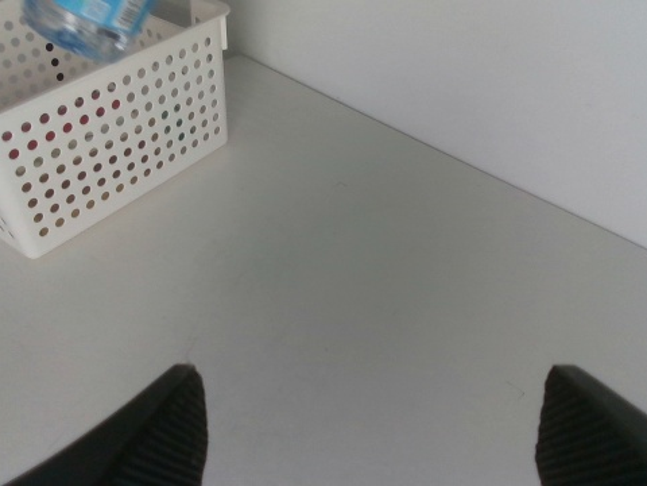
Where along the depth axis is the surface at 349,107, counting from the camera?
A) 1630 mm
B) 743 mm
B)
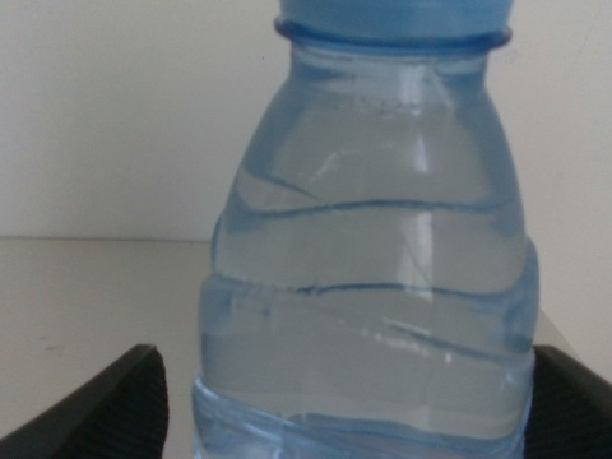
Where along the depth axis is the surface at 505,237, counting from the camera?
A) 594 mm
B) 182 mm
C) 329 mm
C)
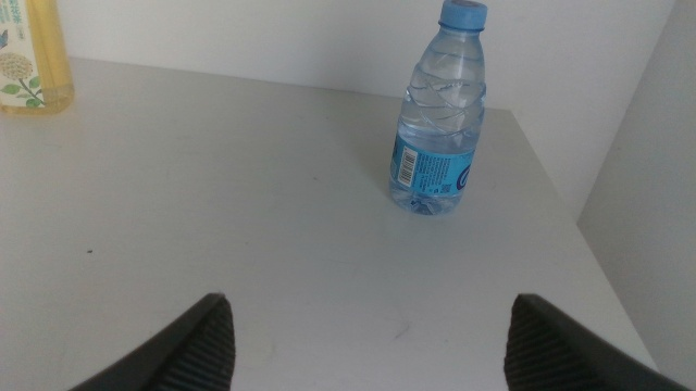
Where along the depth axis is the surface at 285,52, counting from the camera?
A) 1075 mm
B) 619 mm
B)
